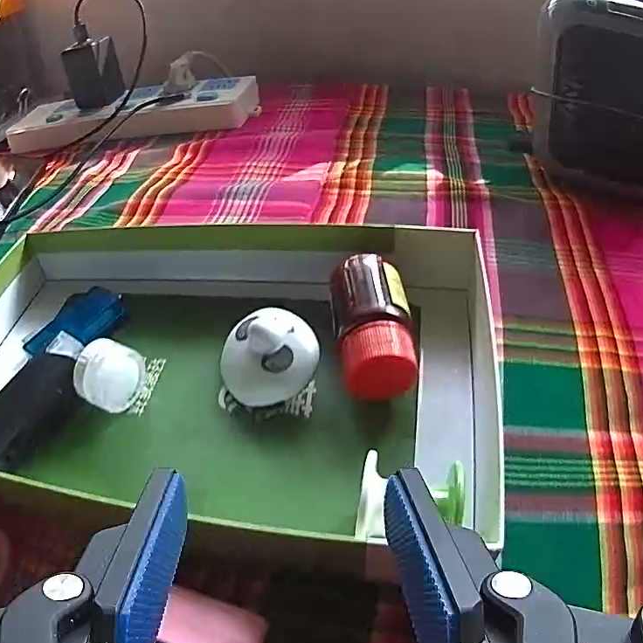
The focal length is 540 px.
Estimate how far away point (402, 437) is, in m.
0.20
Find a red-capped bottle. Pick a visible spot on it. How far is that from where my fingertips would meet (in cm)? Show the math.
Where the fingertips would meet: pixel (284, 495), depth ~ 12.9 cm
Red-capped bottle: pixel (372, 321), depth ~ 19.8 cm
Ahead = object depth - fingertip depth = 19.8 - 12.9 = 6.9 cm
Right of the fingertips ~ 3.3 cm
Down from the fingertips ~ -4.6 cm
Straight-line distance = sqrt(ahead**2 + right**2 + down**2) = sqrt(6.9**2 + 3.3**2 + (-4.6)**2) = 8.9 cm
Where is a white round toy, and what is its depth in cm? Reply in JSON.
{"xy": [272, 352], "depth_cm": 20.6}
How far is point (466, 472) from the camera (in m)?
0.18
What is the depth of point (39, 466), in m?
0.20
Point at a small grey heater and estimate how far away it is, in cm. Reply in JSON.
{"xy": [621, 103], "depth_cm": 25.6}
